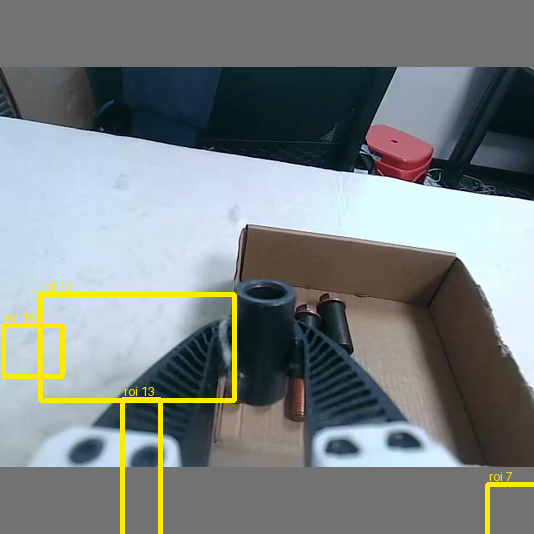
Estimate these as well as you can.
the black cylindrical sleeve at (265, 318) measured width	1.9 centimetres
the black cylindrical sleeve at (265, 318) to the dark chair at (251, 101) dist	55.7 centimetres
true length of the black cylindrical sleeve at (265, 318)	4.1 centimetres
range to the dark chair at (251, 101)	59.5 centimetres
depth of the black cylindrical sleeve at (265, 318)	11.3 centimetres
